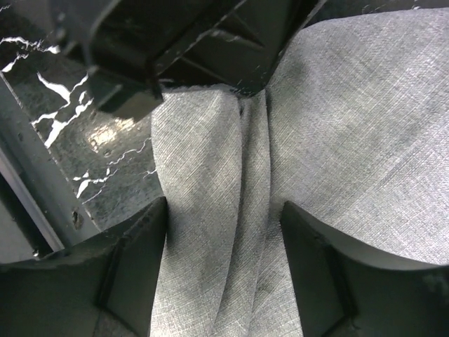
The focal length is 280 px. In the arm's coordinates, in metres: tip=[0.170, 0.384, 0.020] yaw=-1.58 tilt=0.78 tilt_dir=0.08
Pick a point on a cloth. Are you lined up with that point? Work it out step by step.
Cloth: at (344, 138)
Going straight down, the gripper lands at: (224, 207)
Gap right in the picture ≈ 0.062 m
Gap up in the picture ≈ 0.036 m
Picture right, in the arm's axes = (cos(yaw), sin(yaw)) = (cos(-1.58), sin(-1.58)) = (-0.009, -1.000)
Picture up, in the arm's axes = (-sin(yaw), cos(yaw)) = (1.000, -0.009)
Move = gap right · picture right + gap up · picture up = 0.062 · (-0.009, -1.000) + 0.036 · (1.000, -0.009) = (0.035, -0.062) m
New position = tip + move = (0.170, 0.384) + (0.035, -0.062) = (0.205, 0.322) m
Length of the move = √(0.035² + (-0.062)²) = 0.071 m
Lined up (within 0.02 m)? 0.071 ≥ 0.02, so no
